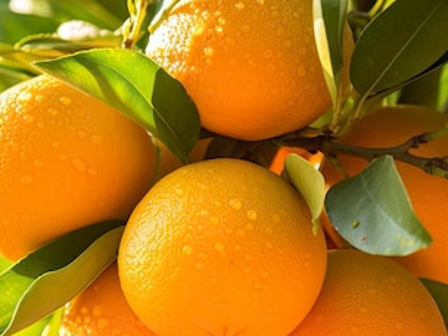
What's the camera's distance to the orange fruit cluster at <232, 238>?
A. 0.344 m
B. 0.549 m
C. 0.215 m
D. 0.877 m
B
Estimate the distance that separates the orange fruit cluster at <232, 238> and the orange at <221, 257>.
0.008 m
